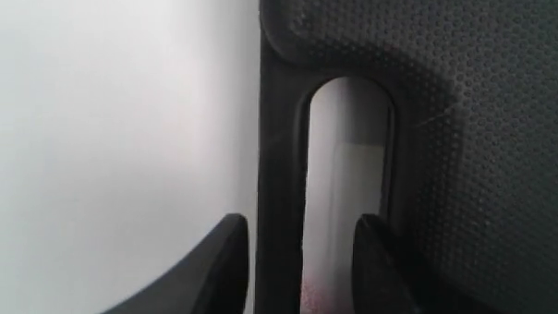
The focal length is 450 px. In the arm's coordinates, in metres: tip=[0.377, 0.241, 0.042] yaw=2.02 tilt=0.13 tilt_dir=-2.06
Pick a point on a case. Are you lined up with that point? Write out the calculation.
Case: pixel (490, 62)
Going straight down, the gripper lands at: (301, 260)
Offset right in the picture ≈ 0.040 m
Offset up in the picture ≈ 0.055 m
Picture right, in the arm's axes = (cos(yaw), sin(yaw)) = (cos(2.02), sin(2.02)) = (-0.434, 0.901)
Picture up, in the arm's axes = (-sin(yaw), cos(yaw)) = (-0.901, -0.434)
Move = offset right × picture right + offset up × picture up = 0.040 × (-0.434, 0.901) + 0.055 × (-0.901, -0.434) = (-0.067, 0.012) m
Target = tip + move = (0.377, 0.241) + (-0.067, 0.012) = (0.310, 0.253) m
Distance to move = √((-0.067)² + 0.012²) = 0.068 m
Lined up (within 0.02 m)? 0.068 ≥ 0.02, so no
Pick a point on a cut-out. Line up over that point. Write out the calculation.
Cut-out: pixel (346, 173)
Going straight down, the gripper lands at: (301, 260)
Offset right in the picture ≈ 0.014 m
Offset up in the picture ≈ 0.011 m
Picture right, in the arm's axes = (cos(yaw), sin(yaw)) = (cos(2.02), sin(2.02)) = (-0.434, 0.901)
Picture up, in the arm's axes = (-sin(yaw), cos(yaw)) = (-0.901, -0.434)
Move = offset right × picture right + offset up × picture up = 0.014 × (-0.434, 0.901) + 0.011 × (-0.901, -0.434) = (-0.016, 0.008) m
Target = tip + move = (0.377, 0.241) + (-0.016, 0.008) = (0.361, 0.249) m
Distance to move = √((-0.016)² + 0.008²) = 0.018 m
Already lined up (within 0.02 m)? 0.018 < 0.02, so yes
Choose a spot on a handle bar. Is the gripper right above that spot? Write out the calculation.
Handle bar: pixel (279, 181)
Going straight down, the gripper lands at: (301, 260)
Offset right in the picture ≈ -0.007 m
Offset up in the picture ≈ 0.023 m
Picture right, in the arm's axes = (cos(yaw), sin(yaw)) = (cos(2.02), sin(2.02)) = (-0.434, 0.901)
Picture up, in the arm's axes = (-sin(yaw), cos(yaw)) = (-0.901, -0.434)
Move = offset right × picture right + offset up × picture up = -0.007 × (-0.434, 0.901) + 0.023 × (-0.901, -0.434) = (-0.018, -0.016) m
Target = tip + move = (0.377, 0.241) + (-0.018, -0.016) = (0.359, 0.225) m
Distance to move = √((-0.018)² + (-0.016)²) = 0.024 m
Lined up (within 0.02 m)? 0.024 ≥ 0.02, so no
